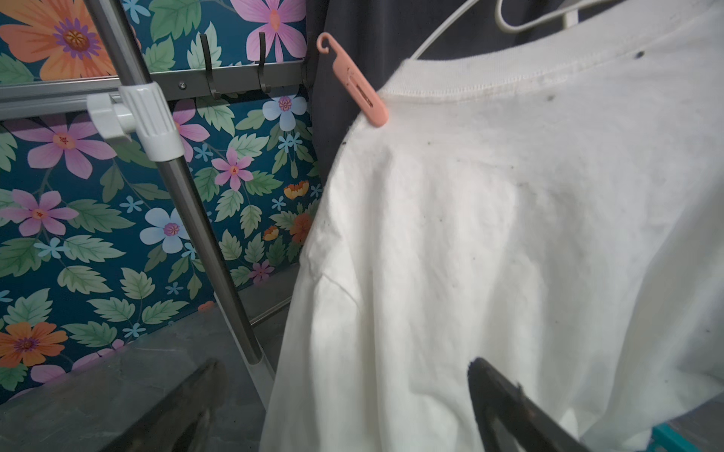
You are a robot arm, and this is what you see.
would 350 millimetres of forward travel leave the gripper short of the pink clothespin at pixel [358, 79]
No

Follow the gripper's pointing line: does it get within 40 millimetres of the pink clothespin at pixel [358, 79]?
No

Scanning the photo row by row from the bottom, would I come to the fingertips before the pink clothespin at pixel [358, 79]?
Yes

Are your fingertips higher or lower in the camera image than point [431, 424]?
Higher

